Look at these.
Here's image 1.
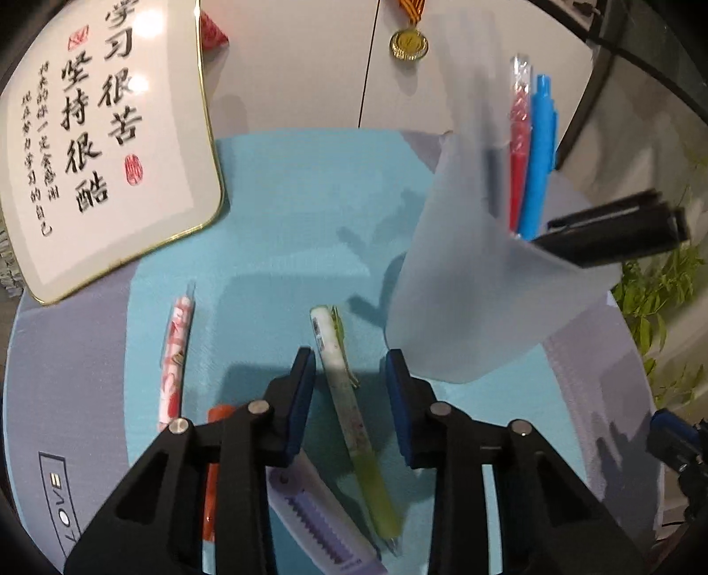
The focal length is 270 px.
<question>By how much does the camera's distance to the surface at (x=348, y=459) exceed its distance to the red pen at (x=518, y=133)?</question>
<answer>2.7 cm.</answer>
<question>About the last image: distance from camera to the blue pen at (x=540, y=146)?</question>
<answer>7.6 cm.</answer>
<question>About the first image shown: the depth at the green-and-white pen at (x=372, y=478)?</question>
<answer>9.6 cm.</answer>
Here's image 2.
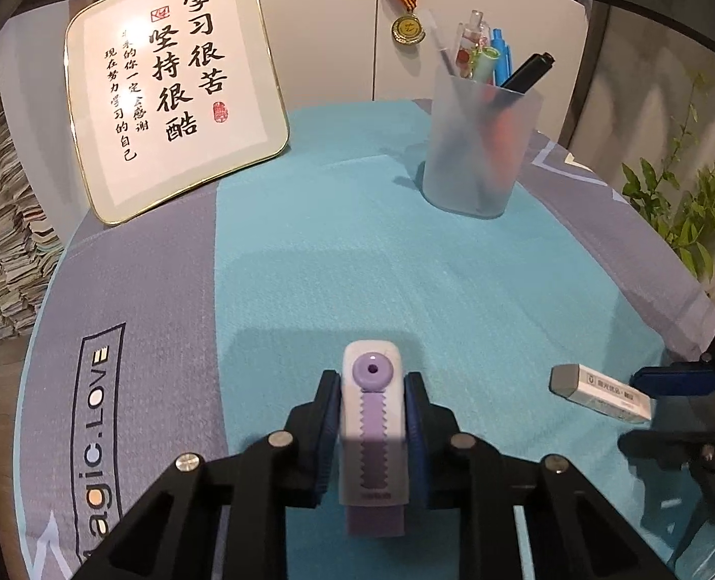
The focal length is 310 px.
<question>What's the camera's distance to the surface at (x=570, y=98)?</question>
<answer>55.9 cm.</answer>
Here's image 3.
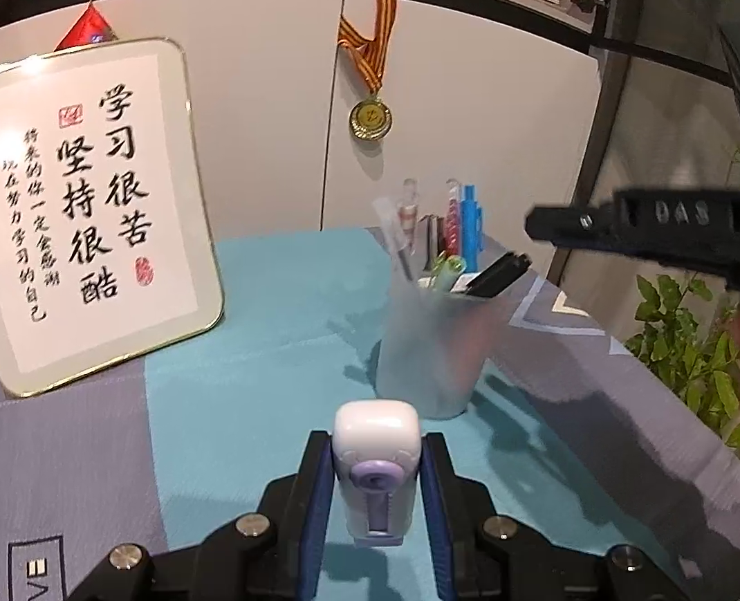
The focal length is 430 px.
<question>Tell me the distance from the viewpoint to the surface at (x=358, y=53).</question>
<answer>53.1 cm.</answer>
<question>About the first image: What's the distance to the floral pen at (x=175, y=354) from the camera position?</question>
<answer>10.9 cm.</answer>
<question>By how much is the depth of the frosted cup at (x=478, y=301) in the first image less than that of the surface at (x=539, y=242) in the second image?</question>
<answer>11.6 cm.</answer>
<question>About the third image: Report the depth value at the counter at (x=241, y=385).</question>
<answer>27.1 cm.</answer>
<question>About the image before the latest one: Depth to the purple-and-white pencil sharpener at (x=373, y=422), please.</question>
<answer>10.1 cm.</answer>
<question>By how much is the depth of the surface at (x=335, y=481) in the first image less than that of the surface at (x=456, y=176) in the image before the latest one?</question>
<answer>8.9 cm.</answer>
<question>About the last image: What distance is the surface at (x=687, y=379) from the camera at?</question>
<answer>52.6 cm.</answer>
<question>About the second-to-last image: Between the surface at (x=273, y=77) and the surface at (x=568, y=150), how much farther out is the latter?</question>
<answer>47.8 cm.</answer>
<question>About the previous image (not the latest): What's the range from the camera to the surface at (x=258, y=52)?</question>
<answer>21.1 cm.</answer>
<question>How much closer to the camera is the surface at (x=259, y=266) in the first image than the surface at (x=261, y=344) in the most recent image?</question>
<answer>15.6 cm.</answer>
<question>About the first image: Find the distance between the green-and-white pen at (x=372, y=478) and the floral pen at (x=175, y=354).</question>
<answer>10.8 cm.</answer>
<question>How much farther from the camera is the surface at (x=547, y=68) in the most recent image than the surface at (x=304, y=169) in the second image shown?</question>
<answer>39.8 cm.</answer>
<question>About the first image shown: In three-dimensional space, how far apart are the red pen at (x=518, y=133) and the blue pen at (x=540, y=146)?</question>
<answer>1.1 cm.</answer>
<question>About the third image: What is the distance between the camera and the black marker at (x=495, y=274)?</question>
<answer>20.5 cm.</answer>
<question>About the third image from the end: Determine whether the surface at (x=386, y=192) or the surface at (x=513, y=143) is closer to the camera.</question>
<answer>The surface at (x=513, y=143).</answer>
